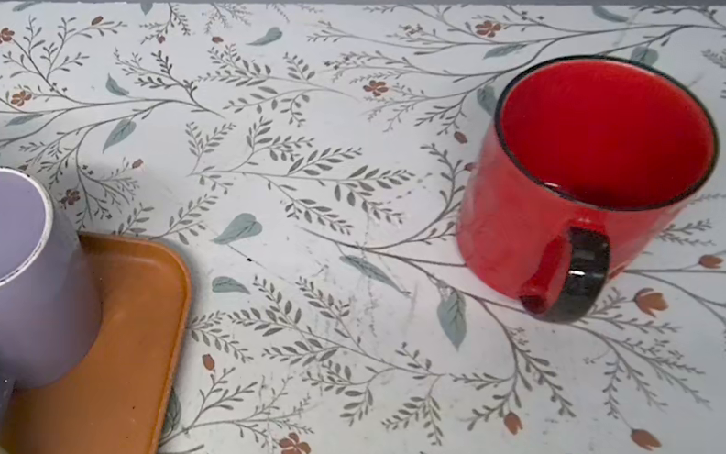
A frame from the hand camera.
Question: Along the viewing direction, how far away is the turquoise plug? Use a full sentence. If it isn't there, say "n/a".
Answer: n/a

